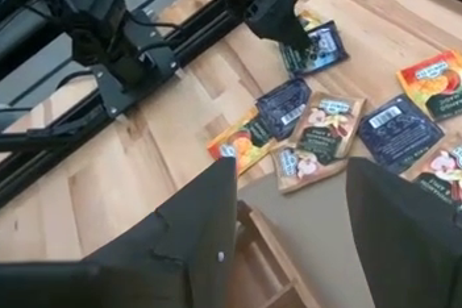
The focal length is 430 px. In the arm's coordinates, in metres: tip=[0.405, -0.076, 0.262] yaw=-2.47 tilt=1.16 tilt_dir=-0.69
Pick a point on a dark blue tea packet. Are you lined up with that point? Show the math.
Dark blue tea packet: pixel (398, 130)
Spot straight below the gripper: below the picture
Offset right in the picture ≈ 0.016 m
Offset up in the picture ≈ 0.199 m
Picture right, in the arm's axes = (cos(yaw), sin(yaw)) = (cos(-2.47), sin(-2.47)) = (-0.783, -0.622)
Picture up, in the arm's axes = (-sin(yaw), cos(yaw)) = (0.622, -0.783)
Move = offset right × picture right + offset up × picture up = 0.016 × (-0.783, -0.622) + 0.199 × (0.622, -0.783) = (0.111, -0.166) m
Target = tip + move = (0.405, -0.076) + (0.111, -0.166) = (0.516, -0.242) m
Distance to move = √(0.111² + (-0.166)²) = 0.200 m
Lined up (within 0.02 m)? 0.200 ≥ 0.02, so no
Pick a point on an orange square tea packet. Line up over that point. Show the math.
Orange square tea packet: pixel (445, 87)
Spot straight below the gripper: below the picture
Offset right in the picture ≈ 0.071 m
Offset up in the picture ≈ 0.236 m
Picture right, in the arm's axes = (cos(yaw), sin(yaw)) = (cos(-2.47), sin(-2.47)) = (-0.783, -0.622)
Picture up, in the arm's axes = (-sin(yaw), cos(yaw)) = (0.622, -0.783)
Move = offset right × picture right + offset up × picture up = 0.071 × (-0.783, -0.622) + 0.236 × (0.622, -0.783) = (0.091, -0.229) m
Target = tip + move = (0.405, -0.076) + (0.091, -0.229) = (0.496, -0.305) m
Distance to move = √(0.091² + (-0.229)²) = 0.246 m
Already lined up (within 0.02 m)? 0.246 ≥ 0.02, so no
